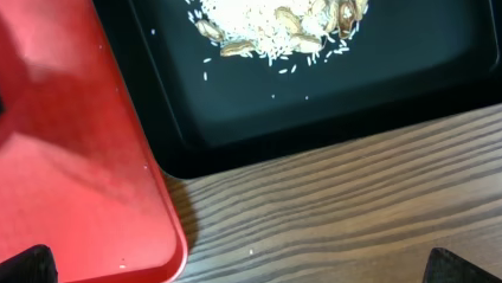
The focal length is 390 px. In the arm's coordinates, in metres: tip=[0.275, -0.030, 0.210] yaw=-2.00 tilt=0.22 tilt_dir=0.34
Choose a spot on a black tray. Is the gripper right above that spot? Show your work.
Black tray: at (446, 56)
Where the gripper would land: (282, 95)
Error right in the picture ≈ 0.116 m
Error up in the picture ≈ 0.033 m
Picture right, in the arm's axes = (cos(yaw), sin(yaw)) = (cos(-2.00), sin(-2.00)) = (-0.416, -0.909)
Picture up, in the arm's axes = (-sin(yaw), cos(yaw)) = (0.909, -0.416)
Move = error right × picture right + error up × picture up = 0.116 × (-0.416, -0.909) + 0.033 × (0.909, -0.416) = (-0.018, -0.119) m
New position = tip + move = (0.275, -0.030) + (-0.018, -0.119) = (0.257, -0.149) m
Distance to move = √((-0.018)² + (-0.119)²) = 0.120 m
Lined up (within 0.02 m)? 0.120 ≥ 0.02, so no
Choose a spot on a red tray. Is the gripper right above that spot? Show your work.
Red tray: at (70, 194)
Where the gripper would land: (282, 95)
Error right in the picture ≈ -0.201 m
Error up in the picture ≈ -0.105 m
Picture right, in the arm's axes = (cos(yaw), sin(yaw)) = (cos(-2.00), sin(-2.00)) = (-0.416, -0.909)
Picture up, in the arm's axes = (-sin(yaw), cos(yaw)) = (0.909, -0.416)
Move = error right × picture right + error up × picture up = -0.201 × (-0.416, -0.909) + (-0.105) × (0.909, -0.416) = (-0.012, 0.226) m
New position = tip + move = (0.275, -0.030) + (-0.012, 0.226) = (0.263, 0.196) m
Distance to move = √((-0.012)² + 0.226²) = 0.226 m
Lined up (within 0.02 m)? 0.226 ≥ 0.02, so no
